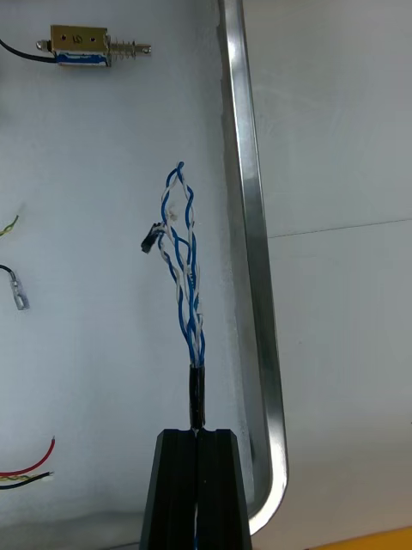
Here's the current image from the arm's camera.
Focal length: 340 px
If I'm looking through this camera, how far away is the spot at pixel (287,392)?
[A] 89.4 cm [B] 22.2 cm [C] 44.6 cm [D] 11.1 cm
[B] 22.2 cm
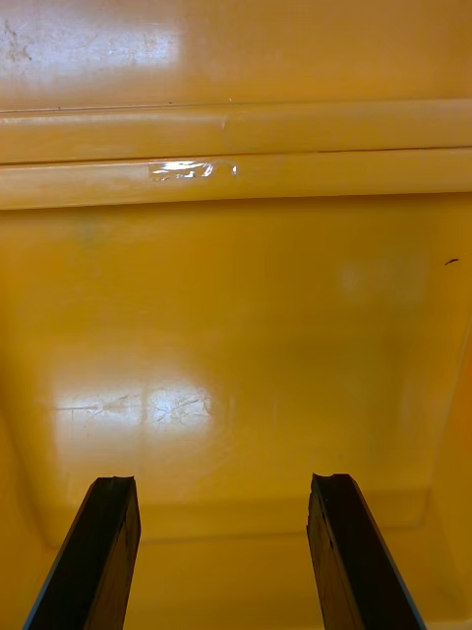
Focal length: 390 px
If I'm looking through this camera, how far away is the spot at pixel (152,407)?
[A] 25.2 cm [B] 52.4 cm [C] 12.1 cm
[A] 25.2 cm
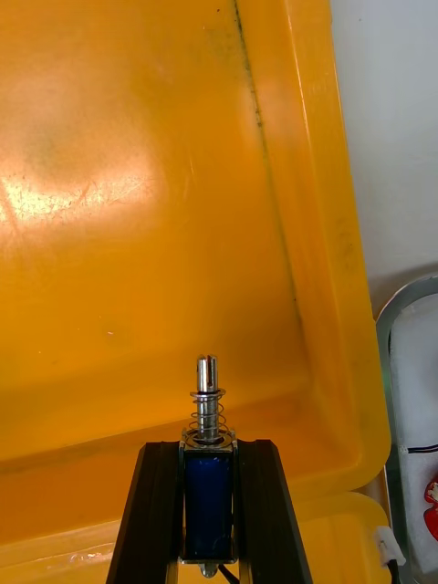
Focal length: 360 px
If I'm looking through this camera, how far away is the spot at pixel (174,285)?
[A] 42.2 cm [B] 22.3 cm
[B] 22.3 cm
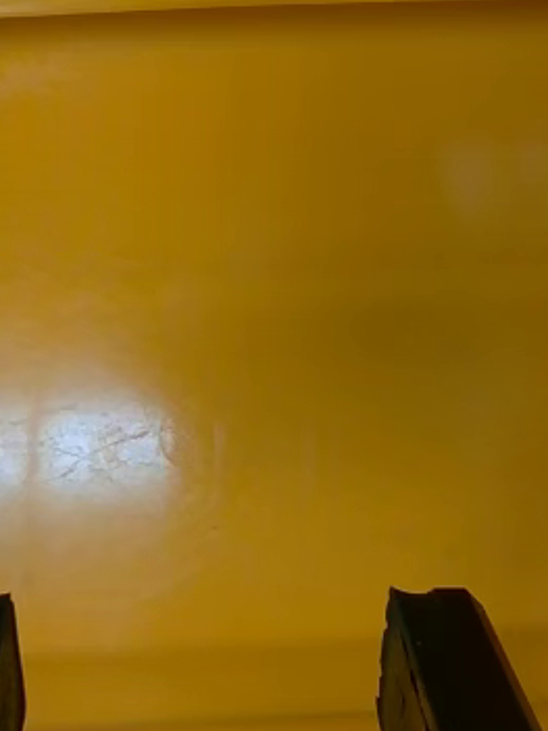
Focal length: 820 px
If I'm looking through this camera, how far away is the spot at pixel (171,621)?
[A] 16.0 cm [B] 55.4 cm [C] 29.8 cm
[C] 29.8 cm
